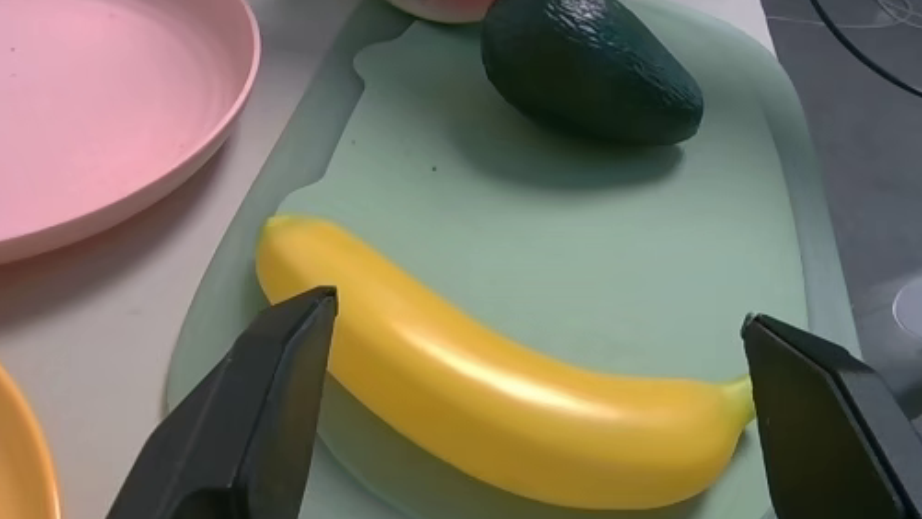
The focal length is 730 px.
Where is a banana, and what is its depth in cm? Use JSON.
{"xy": [560, 433], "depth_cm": 17.7}
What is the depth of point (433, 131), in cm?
29.3
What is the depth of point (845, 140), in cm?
166.2
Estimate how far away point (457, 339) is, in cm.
18.6
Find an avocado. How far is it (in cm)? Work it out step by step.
Position in the image: (573, 56)
Edge pixels: (546, 124), (636, 17)
Apparent size = sqrt((636 - 546)^2 + (124 - 17)^2) = 140 px
Physical size: about 5.3 cm
Depth = focal length * physical size / apparent size = 730 * 5.3 / 140 = 27.6 cm
